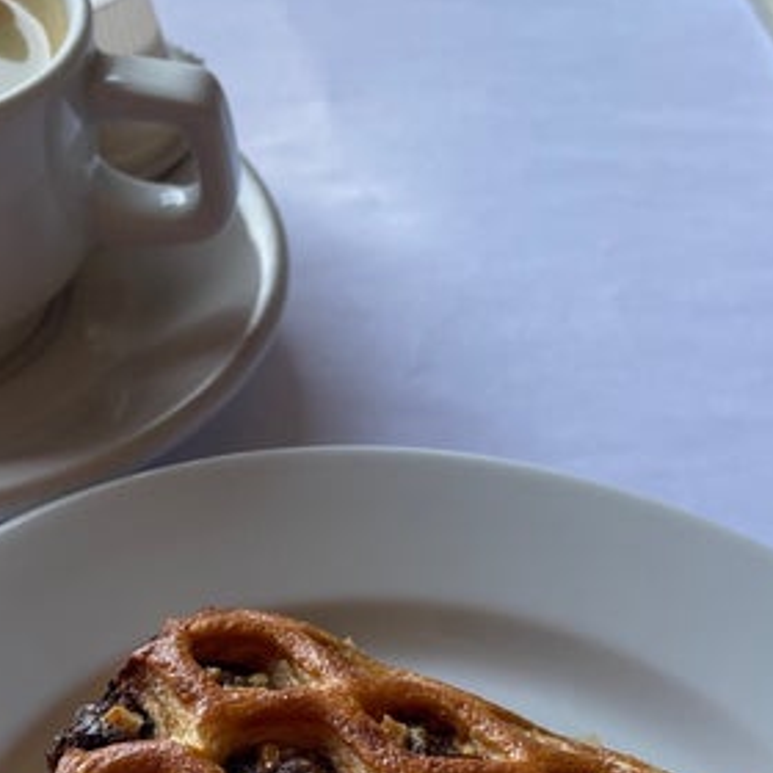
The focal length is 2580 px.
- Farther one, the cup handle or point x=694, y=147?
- Point x=694, y=147
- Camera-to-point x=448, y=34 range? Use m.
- Around 0.544m
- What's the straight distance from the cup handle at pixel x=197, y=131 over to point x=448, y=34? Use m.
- Around 0.138m
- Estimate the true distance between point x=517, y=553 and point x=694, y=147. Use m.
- Around 0.147m
